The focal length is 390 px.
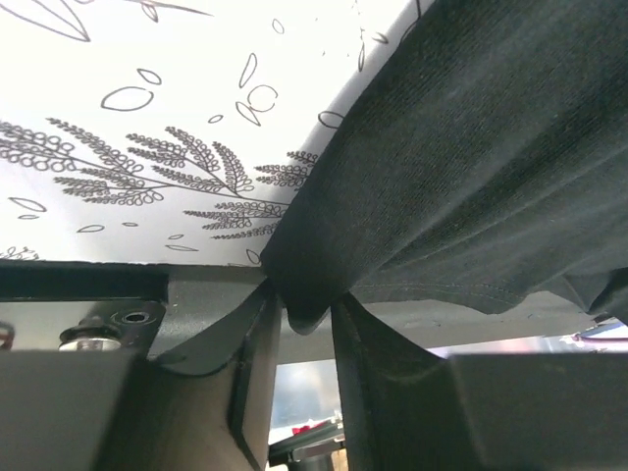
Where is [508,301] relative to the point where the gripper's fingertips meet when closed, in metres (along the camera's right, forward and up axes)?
(0.102, 0.040, -0.013)

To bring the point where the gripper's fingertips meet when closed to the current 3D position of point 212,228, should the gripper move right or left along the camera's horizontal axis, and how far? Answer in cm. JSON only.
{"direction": "left", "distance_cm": 2.4}

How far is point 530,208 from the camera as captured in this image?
0.406ft

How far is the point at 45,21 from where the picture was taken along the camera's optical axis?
0.175 ft

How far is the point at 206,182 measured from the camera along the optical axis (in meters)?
0.088

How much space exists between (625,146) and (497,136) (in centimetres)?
4.0

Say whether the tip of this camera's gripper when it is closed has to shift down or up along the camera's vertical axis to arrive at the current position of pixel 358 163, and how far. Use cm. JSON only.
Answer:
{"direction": "up", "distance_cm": 3.5}

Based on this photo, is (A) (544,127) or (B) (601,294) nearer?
(A) (544,127)

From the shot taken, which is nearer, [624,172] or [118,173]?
[118,173]

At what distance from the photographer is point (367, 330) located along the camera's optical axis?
0.092 m

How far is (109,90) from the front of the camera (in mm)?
64

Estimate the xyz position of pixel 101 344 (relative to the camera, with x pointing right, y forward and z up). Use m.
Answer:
(-0.077, 0.144, -0.040)

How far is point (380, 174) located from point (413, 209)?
0.047 feet

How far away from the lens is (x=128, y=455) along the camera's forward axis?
3.6cm

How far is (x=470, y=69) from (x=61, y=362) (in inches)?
3.08

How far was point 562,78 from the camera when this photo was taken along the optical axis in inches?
3.20

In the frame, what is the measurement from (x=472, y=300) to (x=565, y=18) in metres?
0.143

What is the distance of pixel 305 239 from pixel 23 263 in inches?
3.01

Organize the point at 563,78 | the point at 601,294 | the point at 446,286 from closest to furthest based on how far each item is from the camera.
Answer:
the point at 563,78
the point at 446,286
the point at 601,294

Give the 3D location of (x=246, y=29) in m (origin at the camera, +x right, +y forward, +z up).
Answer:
(-0.009, 0.061, 0.033)

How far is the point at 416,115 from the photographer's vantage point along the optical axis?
0.257ft

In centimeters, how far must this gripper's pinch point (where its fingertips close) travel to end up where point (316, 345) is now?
9.1

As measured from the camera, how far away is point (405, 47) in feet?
0.226

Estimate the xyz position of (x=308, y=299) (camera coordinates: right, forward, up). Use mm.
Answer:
(1, 124, -19)

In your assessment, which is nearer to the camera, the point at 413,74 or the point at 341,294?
the point at 413,74

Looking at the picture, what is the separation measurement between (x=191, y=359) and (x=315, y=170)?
5.0 cm

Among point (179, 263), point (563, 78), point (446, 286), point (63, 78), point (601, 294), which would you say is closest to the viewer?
point (63, 78)
